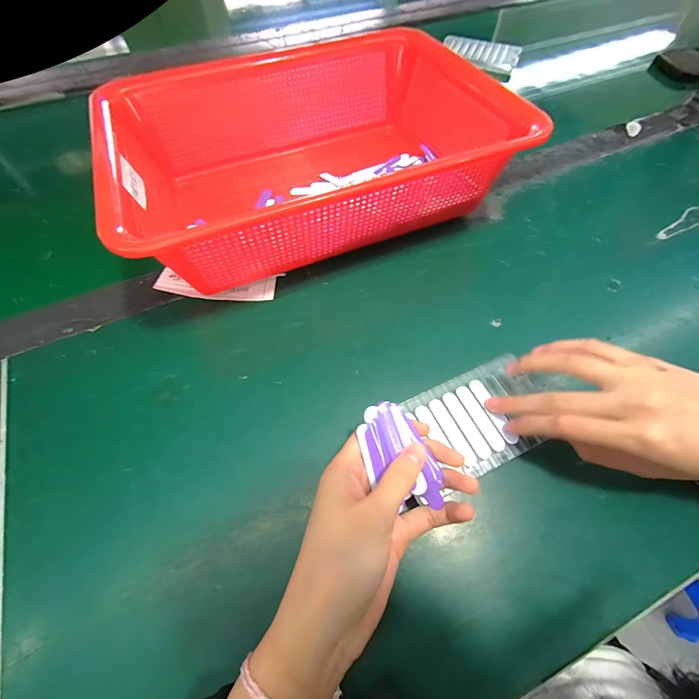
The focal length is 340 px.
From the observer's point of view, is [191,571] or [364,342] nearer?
[191,571]

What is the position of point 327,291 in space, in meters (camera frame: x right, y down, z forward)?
(-0.021, -0.054, 0.312)

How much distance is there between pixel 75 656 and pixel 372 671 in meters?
0.17

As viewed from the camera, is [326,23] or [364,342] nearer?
[364,342]

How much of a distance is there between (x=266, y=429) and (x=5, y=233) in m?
0.40

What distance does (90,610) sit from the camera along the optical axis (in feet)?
0.66

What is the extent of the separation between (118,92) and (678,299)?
57.5cm

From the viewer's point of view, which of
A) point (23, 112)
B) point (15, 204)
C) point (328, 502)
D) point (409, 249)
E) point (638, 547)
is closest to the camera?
point (328, 502)

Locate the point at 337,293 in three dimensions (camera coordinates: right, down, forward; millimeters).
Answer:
(-11, -52, 310)

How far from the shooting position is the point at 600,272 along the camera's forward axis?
0.34 meters

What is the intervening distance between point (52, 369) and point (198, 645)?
23.8cm

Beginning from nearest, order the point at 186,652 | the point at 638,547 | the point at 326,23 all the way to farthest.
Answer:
1. the point at 186,652
2. the point at 638,547
3. the point at 326,23

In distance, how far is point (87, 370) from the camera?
0.906 ft

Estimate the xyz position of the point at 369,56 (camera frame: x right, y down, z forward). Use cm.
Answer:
(2.4, -35.3, 40.5)

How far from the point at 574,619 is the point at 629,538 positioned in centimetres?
6.4

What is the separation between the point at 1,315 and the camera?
310mm

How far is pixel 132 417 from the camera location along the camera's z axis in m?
0.26

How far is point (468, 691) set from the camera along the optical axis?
0.601ft

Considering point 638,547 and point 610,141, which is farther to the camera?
point 610,141

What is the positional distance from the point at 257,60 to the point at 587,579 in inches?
22.75

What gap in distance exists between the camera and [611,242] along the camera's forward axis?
0.36 m

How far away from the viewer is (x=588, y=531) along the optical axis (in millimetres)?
221

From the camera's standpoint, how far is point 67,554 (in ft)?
0.70
